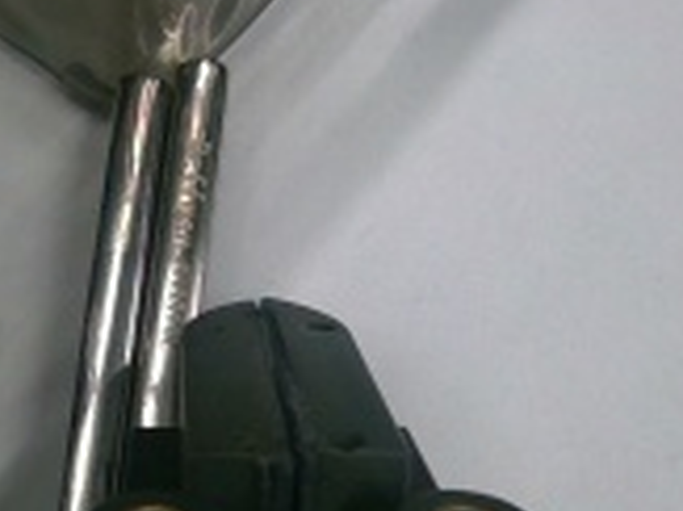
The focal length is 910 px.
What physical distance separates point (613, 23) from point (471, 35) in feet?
0.077

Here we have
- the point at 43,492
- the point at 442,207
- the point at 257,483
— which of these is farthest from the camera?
the point at 442,207

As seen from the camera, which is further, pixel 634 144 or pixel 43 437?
pixel 634 144

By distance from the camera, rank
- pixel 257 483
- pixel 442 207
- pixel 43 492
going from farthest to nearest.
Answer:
1. pixel 442 207
2. pixel 43 492
3. pixel 257 483

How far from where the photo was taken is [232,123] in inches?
5.15

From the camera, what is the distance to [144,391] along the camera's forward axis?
8.9 centimetres

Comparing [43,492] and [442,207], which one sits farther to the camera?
[442,207]

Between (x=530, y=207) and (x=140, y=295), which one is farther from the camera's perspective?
(x=530, y=207)

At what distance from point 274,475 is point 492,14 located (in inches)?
3.75

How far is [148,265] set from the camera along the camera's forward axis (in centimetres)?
10.0

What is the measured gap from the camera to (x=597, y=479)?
0.120m

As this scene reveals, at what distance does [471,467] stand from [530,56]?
65mm

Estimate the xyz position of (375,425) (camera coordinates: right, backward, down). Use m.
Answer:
(0.003, -0.081, 0.015)

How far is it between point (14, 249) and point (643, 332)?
8.5 cm

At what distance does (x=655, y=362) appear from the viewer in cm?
12.9

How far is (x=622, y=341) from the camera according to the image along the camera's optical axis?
129 millimetres

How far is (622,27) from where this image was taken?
6.04 inches

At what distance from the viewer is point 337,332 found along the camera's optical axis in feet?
0.309

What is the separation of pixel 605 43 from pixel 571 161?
23 millimetres

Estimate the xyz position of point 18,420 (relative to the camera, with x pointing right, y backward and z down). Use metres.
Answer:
(-0.040, -0.106, 0.020)

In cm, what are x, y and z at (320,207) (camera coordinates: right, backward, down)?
(-0.3, -12.8, -0.7)

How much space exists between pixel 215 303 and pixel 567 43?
76 millimetres

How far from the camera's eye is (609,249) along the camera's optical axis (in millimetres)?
135
